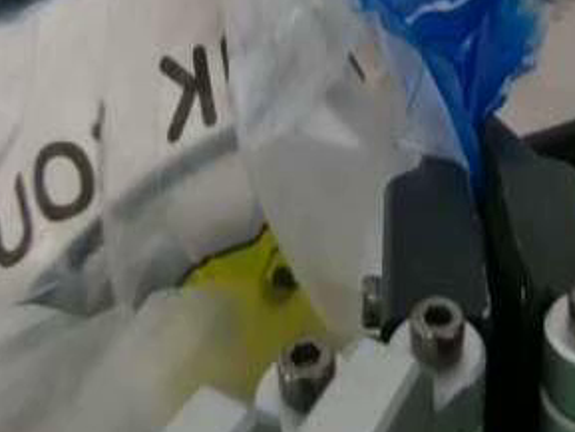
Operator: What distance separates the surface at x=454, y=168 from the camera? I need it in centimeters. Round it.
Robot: I'd say 12 centimeters.
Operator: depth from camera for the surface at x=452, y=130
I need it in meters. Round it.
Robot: Looks like 0.12 meters.
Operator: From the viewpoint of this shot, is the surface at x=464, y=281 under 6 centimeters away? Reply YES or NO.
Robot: NO.
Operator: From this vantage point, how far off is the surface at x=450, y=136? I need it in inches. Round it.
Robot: Depth: 5 inches.
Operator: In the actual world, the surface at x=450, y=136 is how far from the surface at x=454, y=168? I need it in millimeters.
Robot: Best guess: 5 millimeters.
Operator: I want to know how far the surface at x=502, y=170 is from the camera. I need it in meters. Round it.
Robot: 0.11 meters or so.
